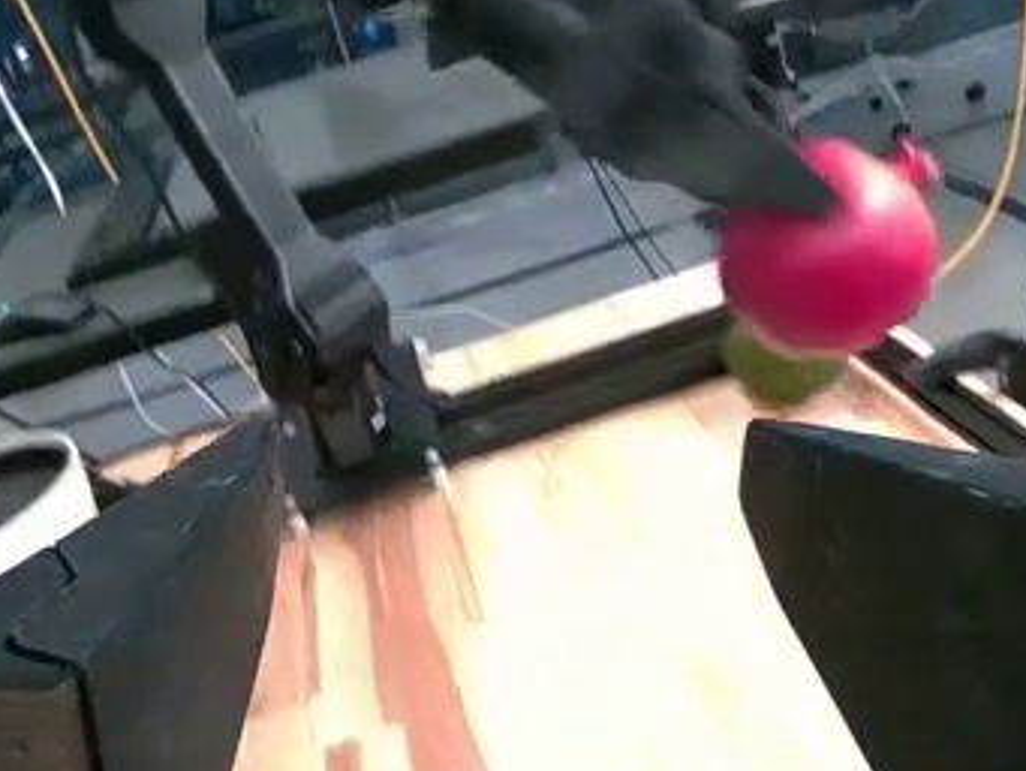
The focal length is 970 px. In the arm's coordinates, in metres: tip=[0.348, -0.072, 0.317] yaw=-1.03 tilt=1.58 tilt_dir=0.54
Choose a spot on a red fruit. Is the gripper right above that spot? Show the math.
Red fruit: at (825, 278)
Going straight down, the gripper lands: below the image
Offset right in the image ~ 0.112 m
Offset up in the image ~ 0.243 m
Image right, in the arm's axes = (cos(yaw), sin(yaw)) = (cos(-1.03), sin(-1.03)) = (0.515, -0.857)
Image up, in the arm's axes = (-sin(yaw), cos(yaw)) = (0.857, 0.515)
Move = offset right * image right + offset up * image up = 0.112 * (0.515, -0.857) + 0.243 * (0.857, 0.515) = (0.266, 0.029) m
New position = tip + move = (0.348, -0.072) + (0.266, 0.029) = (0.614, -0.043) m
Length of the move = sqrt(0.266**2 + 0.029**2) = 0.268 m
Lined up (within 0.02 m)? 0.268 >= 0.02, so no
